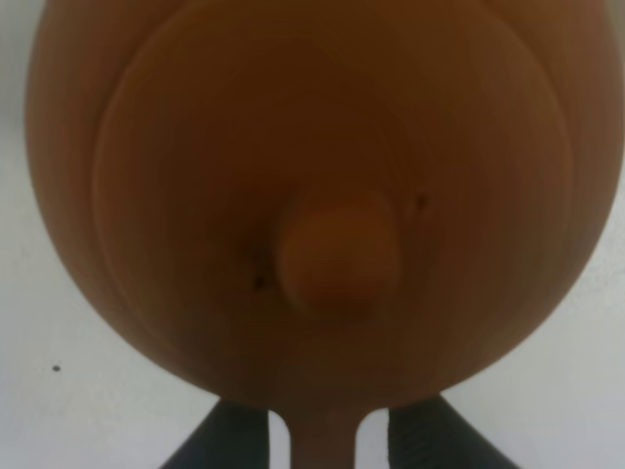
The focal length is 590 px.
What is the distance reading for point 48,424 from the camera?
0.666 feet

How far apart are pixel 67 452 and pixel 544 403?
0.161 m

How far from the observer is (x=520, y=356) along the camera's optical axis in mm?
164

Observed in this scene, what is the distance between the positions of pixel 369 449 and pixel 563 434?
0.197 feet

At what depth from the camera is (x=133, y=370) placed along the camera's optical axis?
7.21 inches

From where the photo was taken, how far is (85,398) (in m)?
0.193

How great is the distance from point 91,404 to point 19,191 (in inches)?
3.17

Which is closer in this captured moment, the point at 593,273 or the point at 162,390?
the point at 593,273

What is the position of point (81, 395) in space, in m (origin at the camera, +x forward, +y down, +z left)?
(0.192, 0.052, 0.074)

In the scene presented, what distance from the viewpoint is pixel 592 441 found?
0.181m

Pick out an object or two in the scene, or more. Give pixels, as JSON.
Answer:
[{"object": "handle", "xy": [327, 446]}, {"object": "teapot", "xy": [323, 175]}]

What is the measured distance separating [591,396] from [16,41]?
17.1 centimetres

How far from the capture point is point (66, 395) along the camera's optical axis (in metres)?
0.193

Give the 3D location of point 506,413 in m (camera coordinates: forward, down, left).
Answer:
(0.178, 0.054, -0.058)

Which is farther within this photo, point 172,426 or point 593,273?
point 172,426

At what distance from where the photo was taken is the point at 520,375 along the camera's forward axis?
16.8cm

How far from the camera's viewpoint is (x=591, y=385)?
0.168 meters
